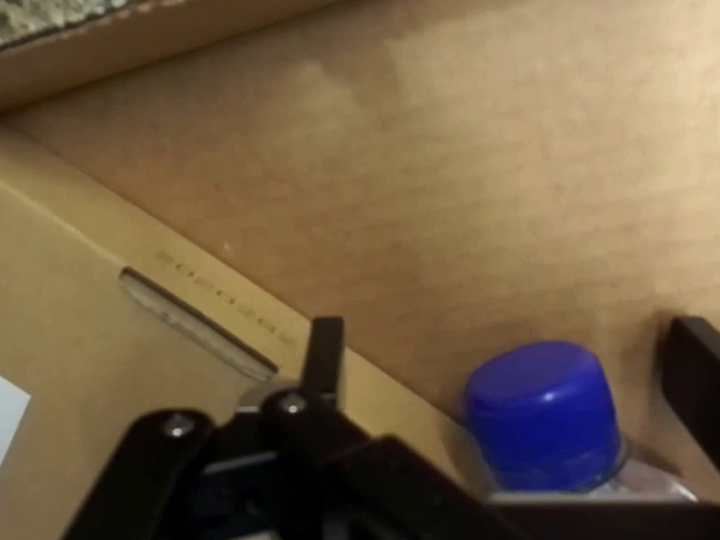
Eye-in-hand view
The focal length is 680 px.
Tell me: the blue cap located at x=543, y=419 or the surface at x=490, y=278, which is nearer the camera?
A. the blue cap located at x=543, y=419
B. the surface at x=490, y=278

A

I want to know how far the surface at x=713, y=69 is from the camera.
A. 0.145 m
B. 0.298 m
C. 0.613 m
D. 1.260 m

A

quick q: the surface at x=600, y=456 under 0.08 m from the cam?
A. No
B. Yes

A

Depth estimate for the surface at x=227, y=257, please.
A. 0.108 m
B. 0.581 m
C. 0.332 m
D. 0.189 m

D

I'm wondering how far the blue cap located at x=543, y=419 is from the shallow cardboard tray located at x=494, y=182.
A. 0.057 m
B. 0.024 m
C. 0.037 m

A

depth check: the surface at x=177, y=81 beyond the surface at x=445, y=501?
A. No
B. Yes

B

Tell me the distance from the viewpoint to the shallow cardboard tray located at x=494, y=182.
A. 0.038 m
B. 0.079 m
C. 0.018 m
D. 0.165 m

D

